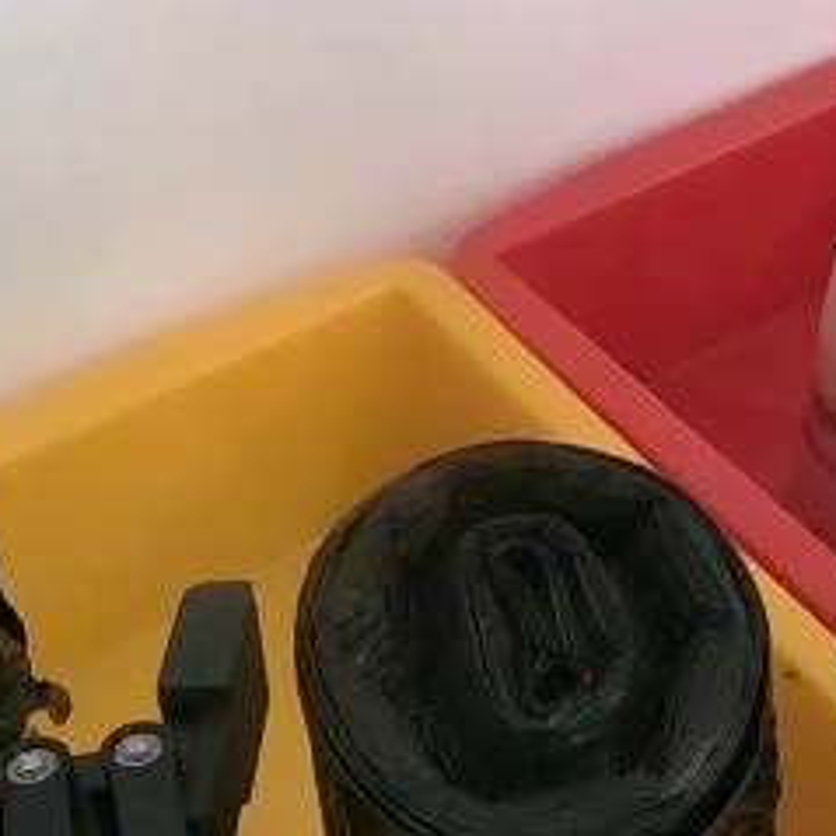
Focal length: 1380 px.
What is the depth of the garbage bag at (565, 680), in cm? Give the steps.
Actual span ≈ 4.8 cm
Edge pixels: (302, 702), (769, 664)
Span in pixels = √((769 - 302)² + (702 - 664)²) = 469 px
Distance = focal length · actual span / span in pixels = 1380 · 4.8 / 469 = 14.1 cm
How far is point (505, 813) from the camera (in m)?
0.131
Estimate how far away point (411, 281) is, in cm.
30.4
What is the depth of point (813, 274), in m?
0.394
